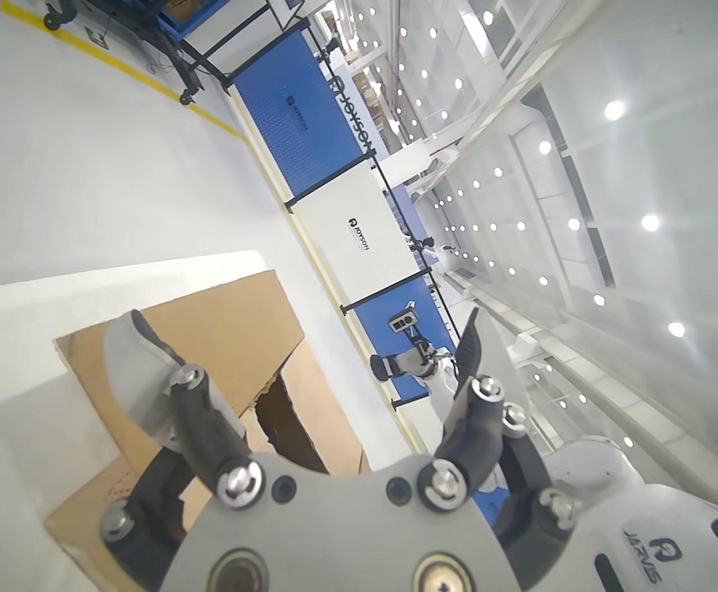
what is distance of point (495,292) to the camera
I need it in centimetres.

706cm

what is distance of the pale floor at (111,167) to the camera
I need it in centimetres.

114cm

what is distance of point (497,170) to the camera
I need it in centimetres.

560cm

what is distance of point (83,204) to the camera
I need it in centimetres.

96cm

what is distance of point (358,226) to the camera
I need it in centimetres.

305cm

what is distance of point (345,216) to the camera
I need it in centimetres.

304cm

